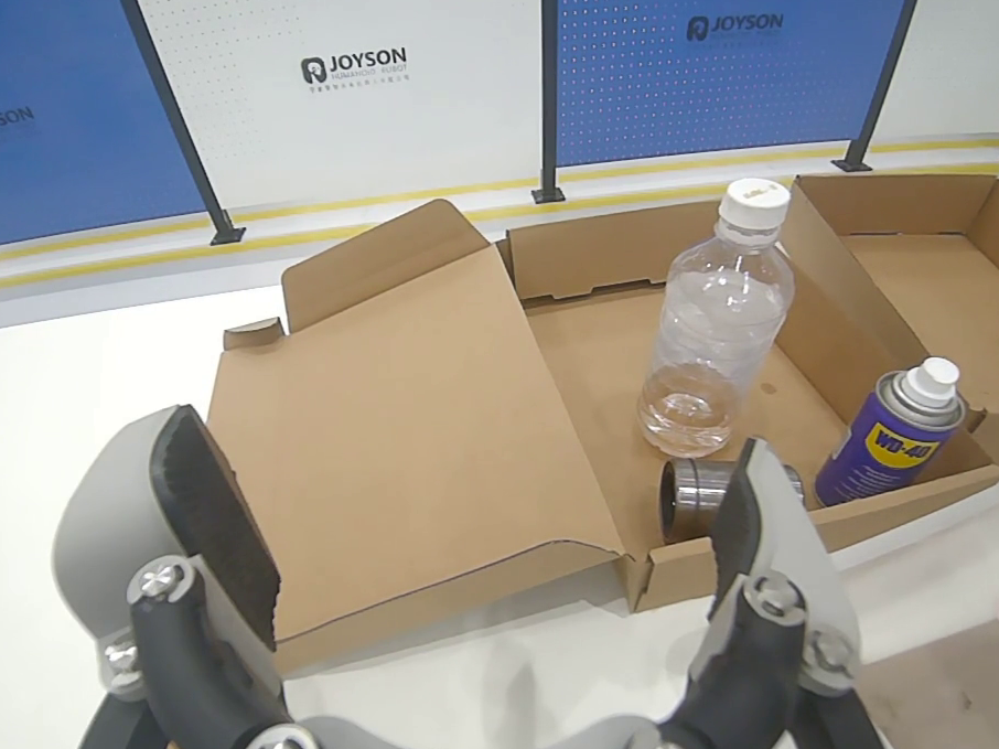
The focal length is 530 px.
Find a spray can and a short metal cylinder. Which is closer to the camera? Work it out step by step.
Spray can: at (912, 408), depth ≈ 26.3 cm
Short metal cylinder: at (691, 485), depth ≈ 29.7 cm
Depths: 26.3 < 29.7
Closer: spray can
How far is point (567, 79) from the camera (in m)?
2.029
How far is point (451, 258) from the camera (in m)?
0.460
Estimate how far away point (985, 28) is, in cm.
190.2
